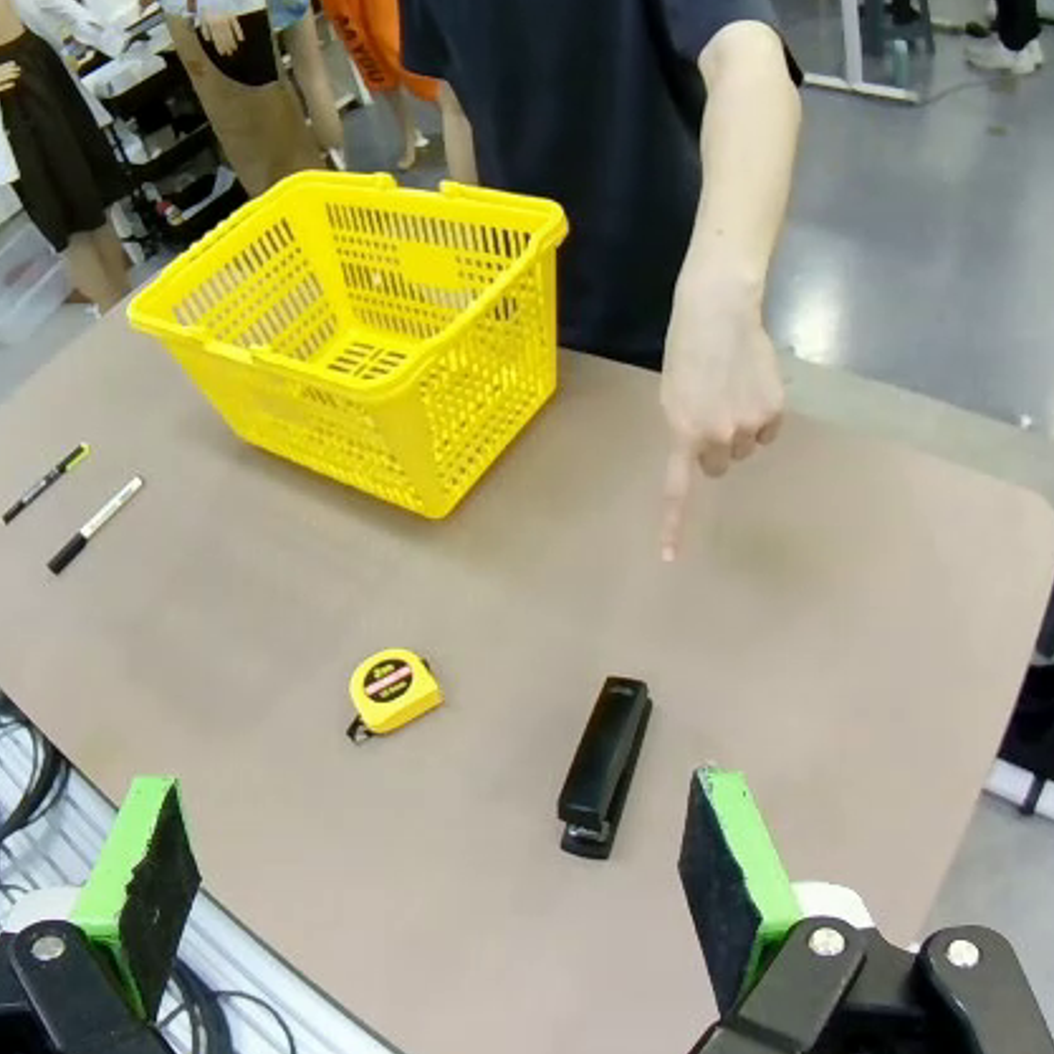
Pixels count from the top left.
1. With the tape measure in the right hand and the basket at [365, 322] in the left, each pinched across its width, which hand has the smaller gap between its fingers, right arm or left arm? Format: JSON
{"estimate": "right arm"}
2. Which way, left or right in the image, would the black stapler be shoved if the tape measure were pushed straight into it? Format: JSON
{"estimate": "right"}
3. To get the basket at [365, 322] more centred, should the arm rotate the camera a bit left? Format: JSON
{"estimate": "yes"}
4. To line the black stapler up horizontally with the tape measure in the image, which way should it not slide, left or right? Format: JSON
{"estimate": "right"}
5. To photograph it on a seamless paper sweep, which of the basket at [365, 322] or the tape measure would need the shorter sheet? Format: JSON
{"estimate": "the tape measure"}
